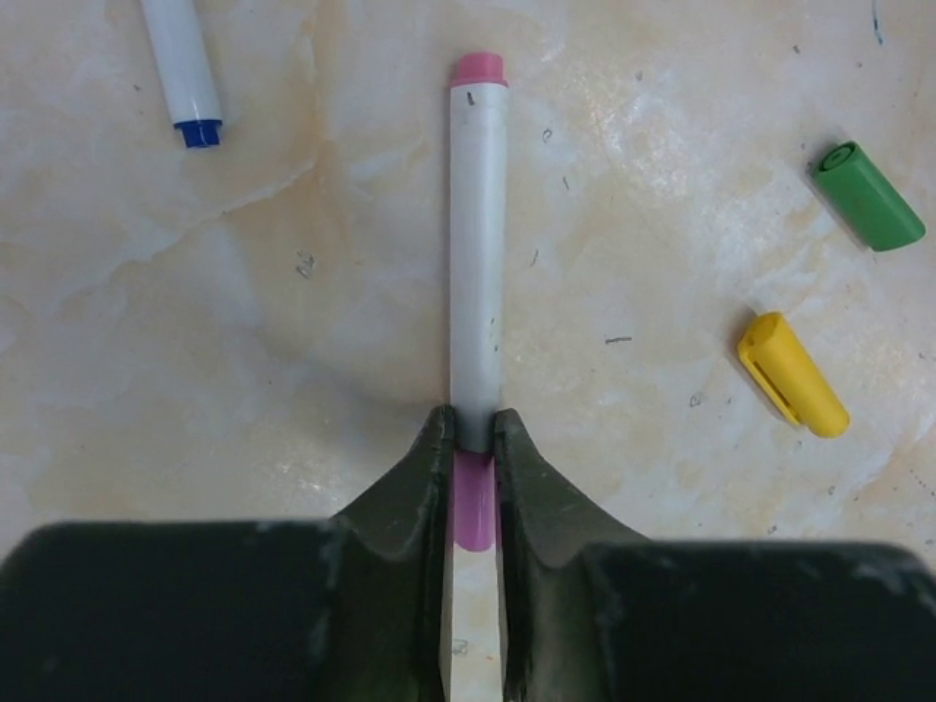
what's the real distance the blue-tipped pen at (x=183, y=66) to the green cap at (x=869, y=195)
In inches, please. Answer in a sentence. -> The Euclidean distance from the blue-tipped pen at (x=183, y=66) to the green cap at (x=869, y=195) measures 6.5 in.
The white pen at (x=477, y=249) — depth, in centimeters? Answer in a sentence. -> The range from the camera to the white pen at (x=477, y=249) is 13.3 cm.
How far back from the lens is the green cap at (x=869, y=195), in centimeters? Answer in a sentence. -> The depth of the green cap at (x=869, y=195) is 14.5 cm.
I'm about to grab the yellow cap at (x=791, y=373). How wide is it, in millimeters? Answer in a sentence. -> Edge to edge, the yellow cap at (x=791, y=373) spans 15 mm.
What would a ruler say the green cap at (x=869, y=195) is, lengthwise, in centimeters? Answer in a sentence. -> In real life, the green cap at (x=869, y=195) is about 3.2 cm long.
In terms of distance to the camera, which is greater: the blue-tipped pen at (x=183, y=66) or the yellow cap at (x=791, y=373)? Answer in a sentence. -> Comparing the yellow cap at (x=791, y=373) and the blue-tipped pen at (x=183, y=66), the more distant object is the yellow cap.
